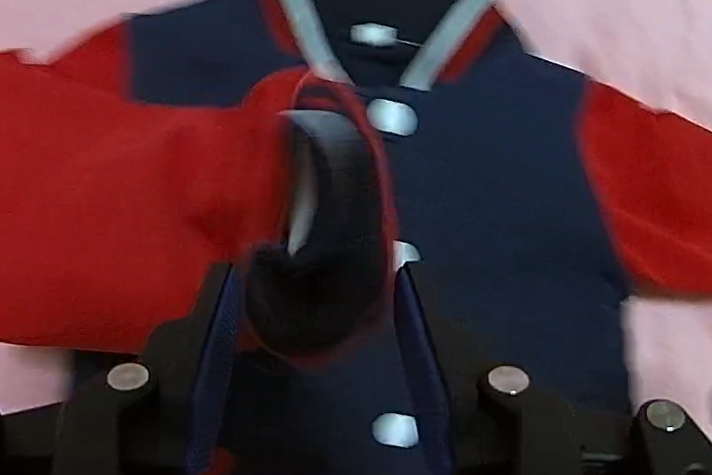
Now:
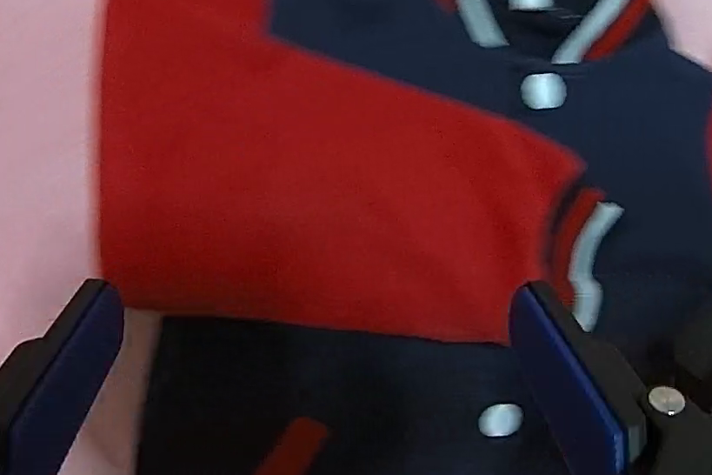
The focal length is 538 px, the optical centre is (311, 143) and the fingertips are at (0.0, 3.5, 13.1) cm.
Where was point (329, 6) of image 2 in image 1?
[183, 68]
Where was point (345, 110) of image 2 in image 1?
[202, 158]
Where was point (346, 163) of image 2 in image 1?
[206, 206]
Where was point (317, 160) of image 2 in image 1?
[180, 205]
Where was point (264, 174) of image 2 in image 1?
[134, 223]
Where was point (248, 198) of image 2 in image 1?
[122, 247]
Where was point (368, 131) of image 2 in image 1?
[223, 175]
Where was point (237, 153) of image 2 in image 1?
[110, 208]
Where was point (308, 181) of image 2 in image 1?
[173, 225]
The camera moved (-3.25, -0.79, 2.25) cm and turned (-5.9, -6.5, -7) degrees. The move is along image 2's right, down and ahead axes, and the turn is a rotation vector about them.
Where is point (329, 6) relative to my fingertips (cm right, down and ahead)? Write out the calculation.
Same point in image 1: (183, 68)
Lens distortion: small
Without the rotation = (183, 68) rotated by (5.9, 6.5, 7) degrees = (257, 1)
Parallax in x = 257 − 329 = -72 px
Pixels from centre = 257 − 311 = -54 px
Depth = (focal length × move right − pixels from centre × move ahead) / parallax = (538 × (-3.25) − (-54) × 2.25) / (-72) = (-1748.5 − (-121.5)) / (-72) = -1627 / (-72) = 22.6 cm
Right of the camera ≈ 0.8 cm
Down from the camera ≈ -5.9 cm
Offset = (right, down, depth) − fingertips = (0.8, -5.9, 22.6) − (0.0, 3.5, 13.1) = (0.8, -9.4, 9.5) cm
Would closing now pinch that exact spot? no
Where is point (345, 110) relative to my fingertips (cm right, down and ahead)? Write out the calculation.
Same point in image 1: (202, 158)
Lens distortion: small
Without the rotation = (202, 158) rotated by (5.9, 6.5, 7) degrees = (266, 93)
Parallax in x = 266 − 345 = -79 px
Pixels from centre = 266 − 311 = -45 px
Depth = (focal length × move right − pixels from centre × move ahead) / parallax = (538 × (-3.25) − (-45) × 2.25) / (-79) = (-1748.5 − (-101.25)) / (-79) = -1647.25 / (-79) = 20.9 cm
Right of the camera = (x − centre x) × depth / focal length = (345 − 311) × 20.9 / 538 = 1.3 cm
Down from the camera = (y − centre y) × depth / focal length = (110 − 143) × 20.9 / 538 = -1.3 cm
Offset = (right, down, depth) − fingertips = (1.3, -1.3, 20.9) − (0.0, 3.5, 13.1) = (1.3, -4.8, 7.8) cm
Would closing now pinch that exact spot? no
